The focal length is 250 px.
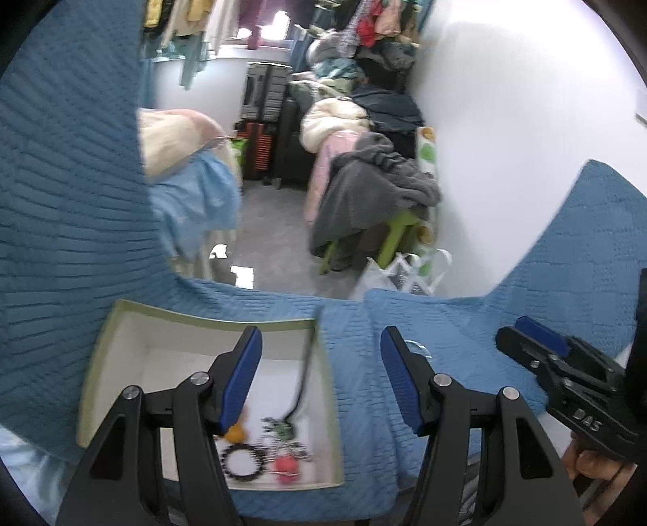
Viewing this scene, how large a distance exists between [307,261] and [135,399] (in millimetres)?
1100

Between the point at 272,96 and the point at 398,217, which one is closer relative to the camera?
the point at 398,217

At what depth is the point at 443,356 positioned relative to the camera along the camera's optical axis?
40.2cm

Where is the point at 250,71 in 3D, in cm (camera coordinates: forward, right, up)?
(110.7, -41.9, 117.8)

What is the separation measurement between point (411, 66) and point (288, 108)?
0.875 metres

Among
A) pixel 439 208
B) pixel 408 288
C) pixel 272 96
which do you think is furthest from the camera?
pixel 272 96

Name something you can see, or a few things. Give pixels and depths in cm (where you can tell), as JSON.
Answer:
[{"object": "blue quilted cover", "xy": [445, 323], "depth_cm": 46.9}, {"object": "black stick", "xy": [303, 380], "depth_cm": 25.8}, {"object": "silver ring", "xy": [420, 346]}, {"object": "green charm", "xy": [283, 431], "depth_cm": 24.5}, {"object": "white bag", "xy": [409, 271]}, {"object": "black coil hair tie", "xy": [243, 463]}]

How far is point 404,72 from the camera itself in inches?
46.24

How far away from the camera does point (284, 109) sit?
127.6cm

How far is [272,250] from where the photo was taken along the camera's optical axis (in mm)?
1164

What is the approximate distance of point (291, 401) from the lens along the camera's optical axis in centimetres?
28.8

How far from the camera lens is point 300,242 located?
1.247m

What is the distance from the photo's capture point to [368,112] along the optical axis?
1028mm

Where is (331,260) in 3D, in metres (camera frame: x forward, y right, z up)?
(1.051, 0.047, 0.027)

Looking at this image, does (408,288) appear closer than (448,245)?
Yes

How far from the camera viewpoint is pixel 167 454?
0.616ft

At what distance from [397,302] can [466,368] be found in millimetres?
198

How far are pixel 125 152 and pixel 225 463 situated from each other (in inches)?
15.02
